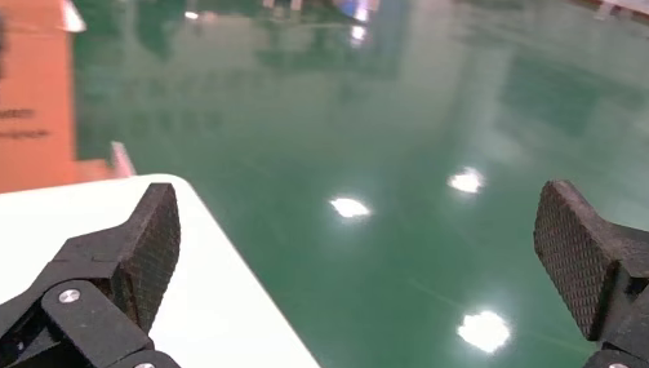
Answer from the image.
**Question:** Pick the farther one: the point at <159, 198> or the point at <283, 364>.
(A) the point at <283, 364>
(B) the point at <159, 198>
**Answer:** A

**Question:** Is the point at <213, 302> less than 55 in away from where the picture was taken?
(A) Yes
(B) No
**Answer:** A

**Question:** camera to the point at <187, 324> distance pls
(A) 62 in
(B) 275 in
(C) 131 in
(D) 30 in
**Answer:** D

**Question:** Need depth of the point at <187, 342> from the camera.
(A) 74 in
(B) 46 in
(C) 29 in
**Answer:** C

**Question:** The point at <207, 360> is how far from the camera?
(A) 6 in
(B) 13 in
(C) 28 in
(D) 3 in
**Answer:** C

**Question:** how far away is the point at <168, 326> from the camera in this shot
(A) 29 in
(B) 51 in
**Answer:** A

